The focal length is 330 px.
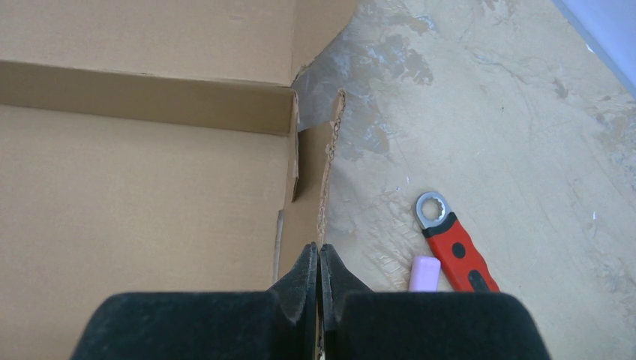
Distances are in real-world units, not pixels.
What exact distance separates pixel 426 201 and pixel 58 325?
0.296 m

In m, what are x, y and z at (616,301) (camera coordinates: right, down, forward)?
(0.294, 0.118, 0.323)

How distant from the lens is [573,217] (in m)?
0.325

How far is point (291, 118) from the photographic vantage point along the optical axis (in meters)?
0.238

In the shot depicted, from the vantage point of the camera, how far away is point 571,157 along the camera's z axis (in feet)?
1.096

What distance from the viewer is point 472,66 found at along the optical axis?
12.72 inches

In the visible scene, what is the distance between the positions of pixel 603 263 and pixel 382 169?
252mm

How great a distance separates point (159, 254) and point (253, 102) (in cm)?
13.1

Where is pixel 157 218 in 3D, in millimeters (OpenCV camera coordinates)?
(-124, 25, 241)

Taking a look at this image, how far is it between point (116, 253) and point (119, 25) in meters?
0.155

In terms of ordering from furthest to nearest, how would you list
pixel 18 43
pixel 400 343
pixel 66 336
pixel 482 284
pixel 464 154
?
pixel 464 154
pixel 482 284
pixel 66 336
pixel 18 43
pixel 400 343

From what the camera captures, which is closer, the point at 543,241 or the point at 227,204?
the point at 227,204

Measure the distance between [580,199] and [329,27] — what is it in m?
0.314

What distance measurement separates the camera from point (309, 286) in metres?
0.093

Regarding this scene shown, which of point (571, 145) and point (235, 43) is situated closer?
point (235, 43)

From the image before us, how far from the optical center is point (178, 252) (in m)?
0.240

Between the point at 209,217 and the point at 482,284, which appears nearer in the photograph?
the point at 209,217

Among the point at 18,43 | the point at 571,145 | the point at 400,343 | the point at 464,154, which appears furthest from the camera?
the point at 571,145

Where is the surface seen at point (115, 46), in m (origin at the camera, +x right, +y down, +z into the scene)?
(-0.129, -0.085, 0.199)

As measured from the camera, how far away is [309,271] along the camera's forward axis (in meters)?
0.105

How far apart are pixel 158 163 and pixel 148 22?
0.097 metres

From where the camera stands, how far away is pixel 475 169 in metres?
0.309

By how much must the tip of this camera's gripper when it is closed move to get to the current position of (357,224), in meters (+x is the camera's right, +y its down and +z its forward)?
(0.030, 0.008, 0.131)

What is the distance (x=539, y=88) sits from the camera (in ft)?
1.106

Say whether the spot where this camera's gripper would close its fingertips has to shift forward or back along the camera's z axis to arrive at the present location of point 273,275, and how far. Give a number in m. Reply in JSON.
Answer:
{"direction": "forward", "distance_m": 0.104}

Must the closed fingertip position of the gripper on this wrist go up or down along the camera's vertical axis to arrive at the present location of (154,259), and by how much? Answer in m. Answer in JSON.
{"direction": "down", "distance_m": 0.029}

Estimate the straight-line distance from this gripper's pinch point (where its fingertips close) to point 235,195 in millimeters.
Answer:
126
